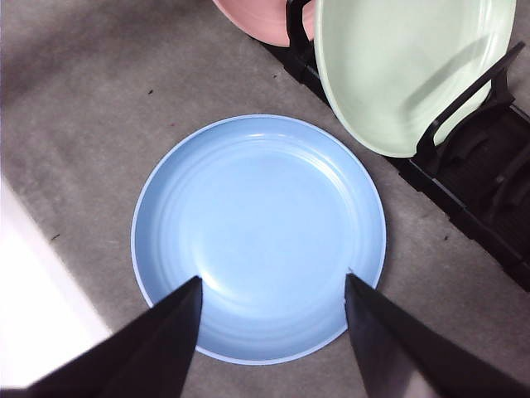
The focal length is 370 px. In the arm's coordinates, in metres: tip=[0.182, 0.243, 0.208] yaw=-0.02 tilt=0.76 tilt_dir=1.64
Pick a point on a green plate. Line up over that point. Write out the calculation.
Green plate: pixel (396, 60)
Where the gripper would land: (290, 323)
Error right in the picture ≈ 0.089 m
Error up in the picture ≈ 0.199 m
Picture right, in the arm's axes = (cos(yaw), sin(yaw)) = (cos(-0.02), sin(-0.02)) = (1.000, -0.020)
Picture up, in the arm's axes = (-sin(yaw), cos(yaw)) = (0.020, 1.000)
Move = error right × picture right + error up × picture up = 0.089 × (1.000, -0.020) + 0.199 × (0.020, 1.000) = (0.093, 0.197) m
New position = tip + move = (0.182, 0.243) + (0.093, 0.197) = (0.275, 0.440) m
Length of the move = √(0.093² + 0.197²) = 0.218 m
Lined up to begin with (within 0.02 m)? 0.218 ≥ 0.02, so no
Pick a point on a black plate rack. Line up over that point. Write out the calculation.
Black plate rack: pixel (475, 174)
Where the gripper would land: (290, 323)
Error right in the picture ≈ 0.159 m
Error up in the picture ≈ 0.121 m
Picture right, in the arm's axes = (cos(yaw), sin(yaw)) = (cos(-0.02), sin(-0.02)) = (1.000, -0.020)
Picture up, in the arm's axes = (-sin(yaw), cos(yaw)) = (0.020, 1.000)
Move = error right × picture right + error up × picture up = 0.159 × (1.000, -0.020) + 0.121 × (0.020, 1.000) = (0.161, 0.118) m
New position = tip + move = (0.182, 0.243) + (0.161, 0.118) = (0.343, 0.361) m
Length of the move = √(0.161² + 0.118²) = 0.200 m
Lined up to begin with (within 0.02 m)? 0.200 ≥ 0.02, so no
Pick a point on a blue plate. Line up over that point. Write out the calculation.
Blue plate: pixel (260, 206)
Where the gripper would land: (290, 323)
Error right in the picture ≈ -0.025 m
Error up in the picture ≈ 0.096 m
Picture right, in the arm's axes = (cos(yaw), sin(yaw)) = (cos(-0.02), sin(-0.02)) = (1.000, -0.020)
Picture up, in the arm's axes = (-sin(yaw), cos(yaw)) = (0.020, 1.000)
Move = error right × picture right + error up × picture up = -0.025 × (1.000, -0.020) + 0.096 × (0.020, 1.000) = (-0.023, 0.097) m
New position = tip + move = (0.182, 0.243) + (-0.023, 0.097) = (0.159, 0.340) m
Length of the move = √((-0.023)² + 0.097²) = 0.100 m
Lined up to begin with (within 0.02 m)? 0.100 ≥ 0.02, so no
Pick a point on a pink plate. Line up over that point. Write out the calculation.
Pink plate: pixel (260, 18)
Where the gripper would land: (290, 323)
Error right in the picture ≈ -0.023 m
Error up in the picture ≈ 0.263 m
Picture right, in the arm's axes = (cos(yaw), sin(yaw)) = (cos(-0.02), sin(-0.02)) = (1.000, -0.020)
Picture up, in the arm's axes = (-sin(yaw), cos(yaw)) = (0.020, 1.000)
Move = error right × picture right + error up × picture up = -0.023 × (1.000, -0.020) + 0.263 × (0.020, 1.000) = (-0.018, 0.263) m
New position = tip + move = (0.182, 0.243) + (-0.018, 0.263) = (0.164, 0.506) m
Length of the move = √((-0.018)² + 0.263²) = 0.264 m
Lined up to begin with (within 0.02 m)? 0.264 ≥ 0.02, so no
